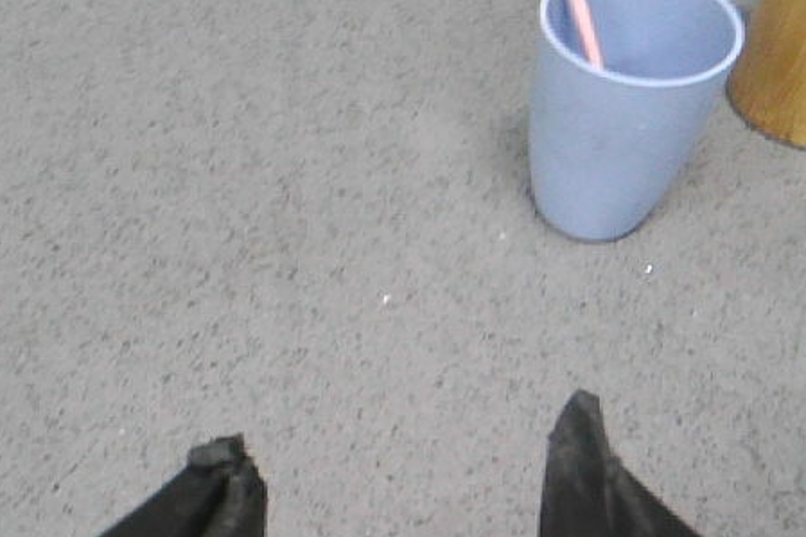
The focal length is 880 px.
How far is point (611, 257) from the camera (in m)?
0.41
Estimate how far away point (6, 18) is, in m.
0.50
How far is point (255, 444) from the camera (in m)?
0.34
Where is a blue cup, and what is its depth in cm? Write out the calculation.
Location: (613, 132)
Edge pixels: (539, 61), (694, 136)
Apparent size = √((694 - 539)² + (136 - 61)²) = 172 px
Physical size ≈ 6.9 cm
Depth = focal length × physical size / apparent size = 880 × 6.9 / 172 = 35.3 cm
